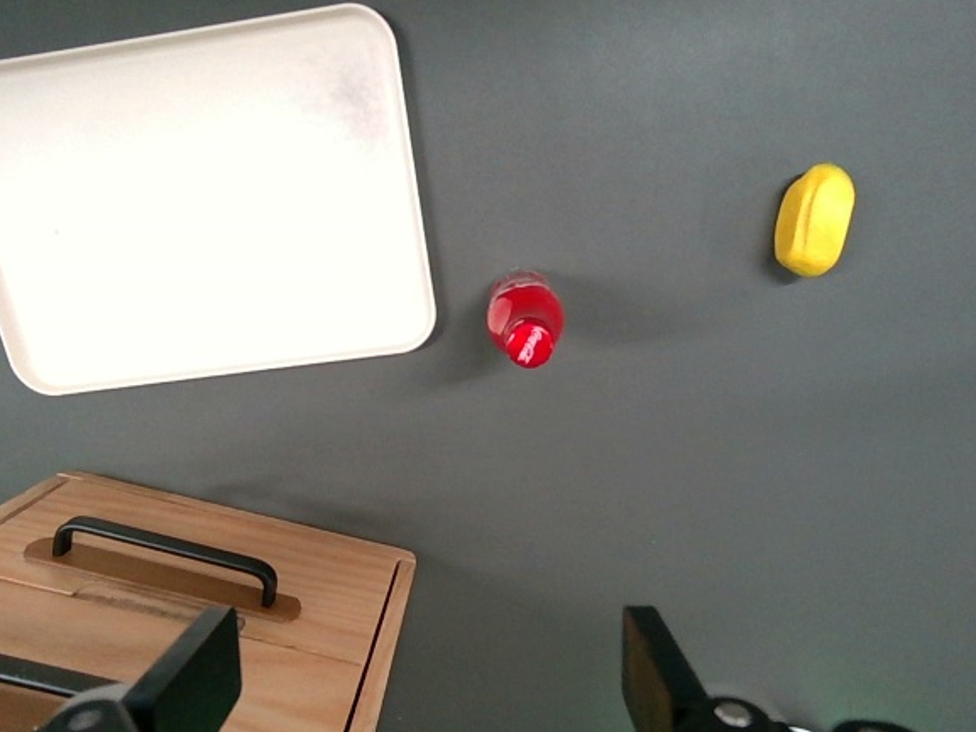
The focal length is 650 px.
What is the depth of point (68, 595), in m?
0.443
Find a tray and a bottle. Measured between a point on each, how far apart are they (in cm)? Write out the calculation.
Tray: pixel (188, 205), depth ~ 52.9 cm
Bottle: pixel (526, 318), depth ~ 38.0 cm
Offset across the image ~ 28.4 cm
Depth offset = 52.9 - 38.0 = 14.9 cm
Total distance = sqrt(offset across the image**2 + depth offset**2) = sqrt(28.4**2 + 14.9**2) = 32.1 cm
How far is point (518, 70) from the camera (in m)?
0.492
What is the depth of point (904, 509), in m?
0.583
